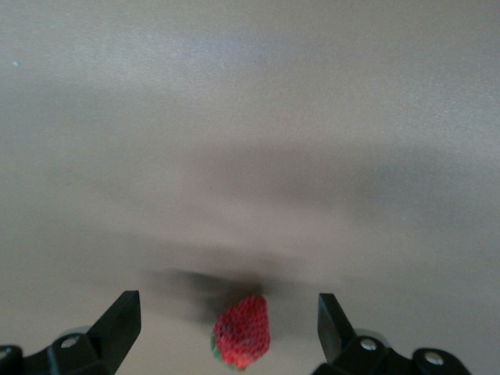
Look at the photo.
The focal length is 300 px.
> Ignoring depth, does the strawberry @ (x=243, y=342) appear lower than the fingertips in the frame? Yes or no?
Yes.
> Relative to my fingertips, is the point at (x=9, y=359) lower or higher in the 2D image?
Lower.
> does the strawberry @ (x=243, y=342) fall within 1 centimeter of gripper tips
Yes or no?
No.
